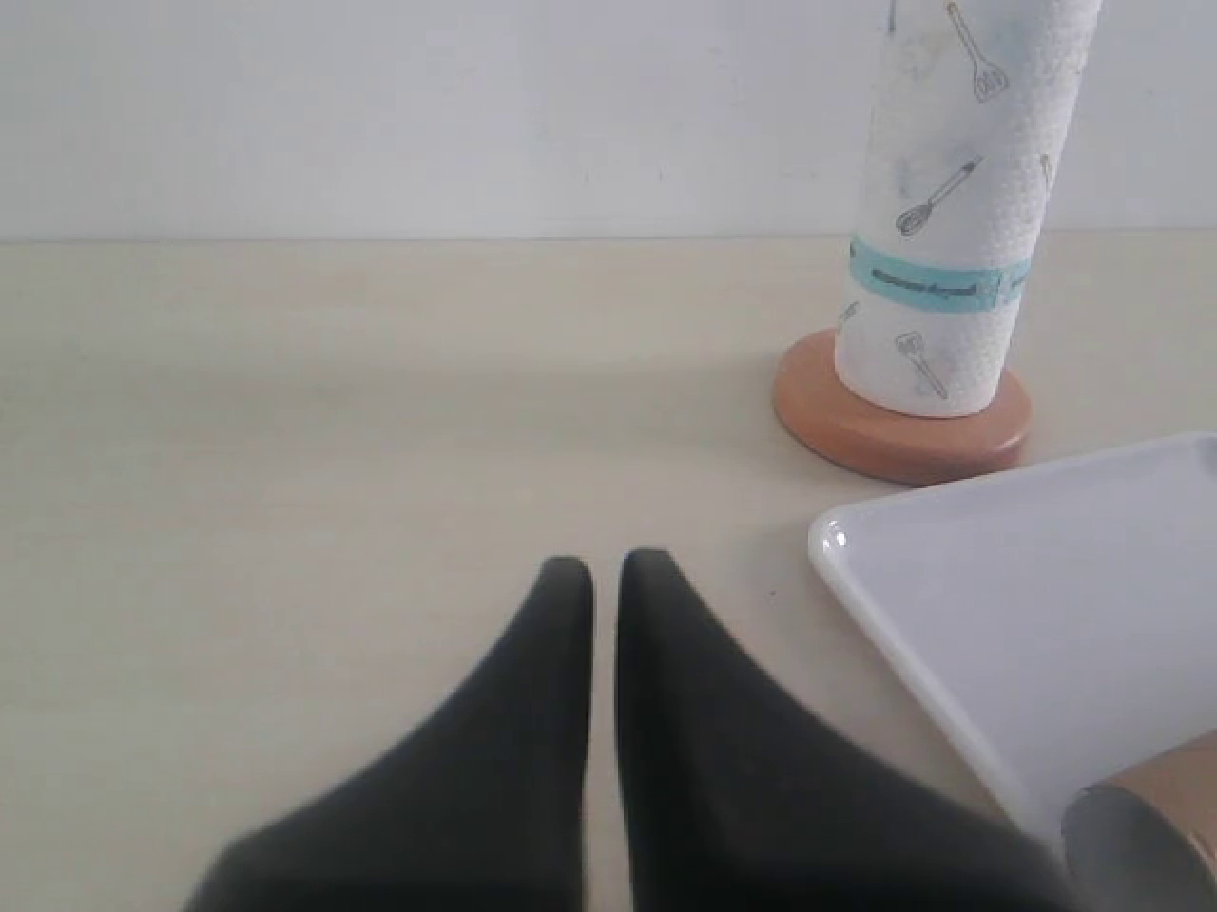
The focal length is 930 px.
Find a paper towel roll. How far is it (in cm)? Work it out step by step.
Pixel: (982, 75)
Edge pixels: (864, 179), (1043, 214)
Span in the image = √((1043 - 864)² + (214 - 179)²) = 182 px
Physical span ≈ 7.3 cm
Depth = focal length · physical span / span in the image = 930 · 7.3 / 182 = 37.3 cm
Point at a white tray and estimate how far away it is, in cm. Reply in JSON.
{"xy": [1037, 599], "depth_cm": 37.8}
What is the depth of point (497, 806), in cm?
6.1
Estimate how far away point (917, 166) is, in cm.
38.1
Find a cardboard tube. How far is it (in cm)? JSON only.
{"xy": [1143, 827], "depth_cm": 23.9}
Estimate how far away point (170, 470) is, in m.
0.433
